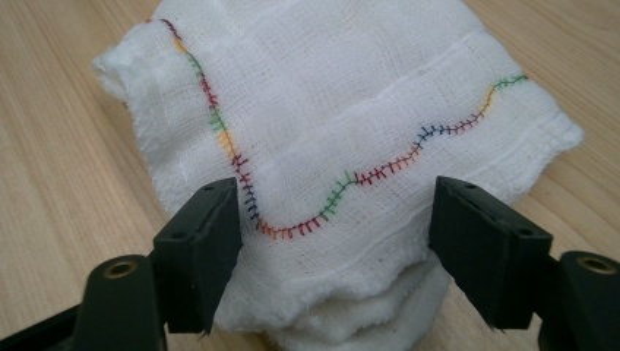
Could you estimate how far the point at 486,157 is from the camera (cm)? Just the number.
9.8
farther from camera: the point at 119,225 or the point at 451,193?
point at 119,225
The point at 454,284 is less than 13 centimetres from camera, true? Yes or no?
yes
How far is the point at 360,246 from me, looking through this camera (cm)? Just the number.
8.6
